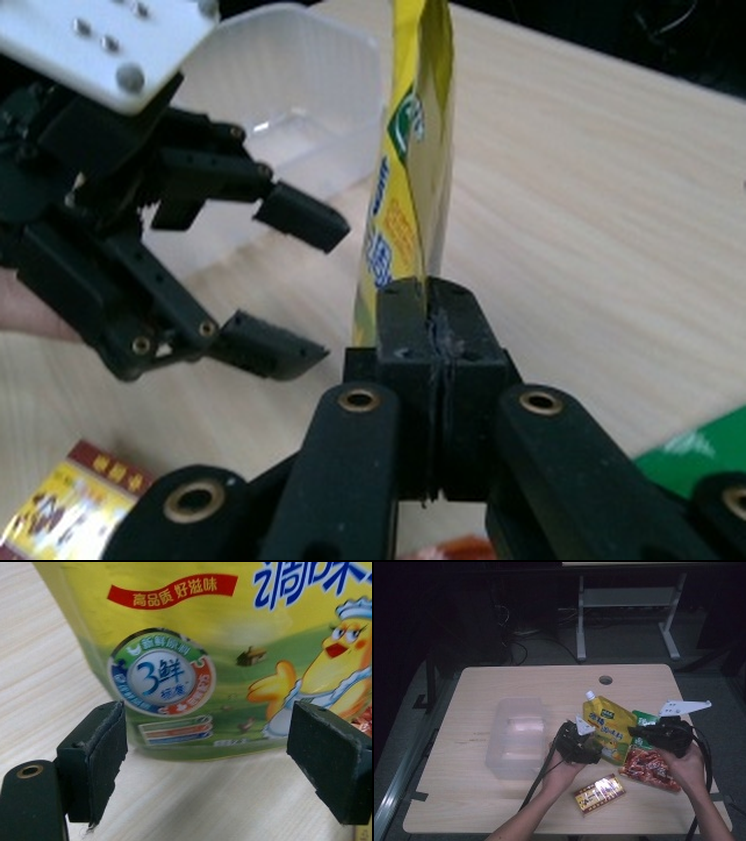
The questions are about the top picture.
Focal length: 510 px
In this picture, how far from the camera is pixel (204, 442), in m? Approximately 0.260 m.
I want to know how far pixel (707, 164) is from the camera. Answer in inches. Approximately 14.1 in.
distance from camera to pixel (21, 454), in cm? Depth: 26.8 cm.
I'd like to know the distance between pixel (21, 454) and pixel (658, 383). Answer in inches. Close to 13.1 in.
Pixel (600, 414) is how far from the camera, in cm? Close to 24.6 cm.
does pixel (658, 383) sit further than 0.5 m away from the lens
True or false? False
